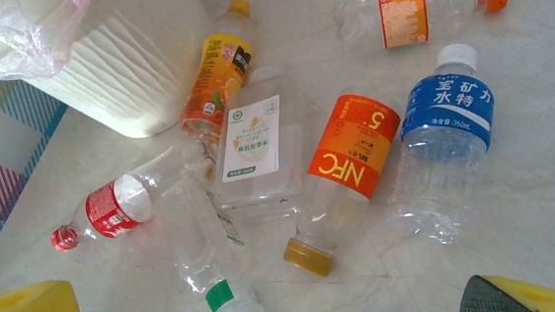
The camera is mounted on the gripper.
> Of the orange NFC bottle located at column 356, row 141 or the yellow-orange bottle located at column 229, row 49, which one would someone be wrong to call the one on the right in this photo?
The yellow-orange bottle.
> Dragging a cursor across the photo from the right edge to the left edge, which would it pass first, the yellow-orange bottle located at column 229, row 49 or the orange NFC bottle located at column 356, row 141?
The orange NFC bottle.
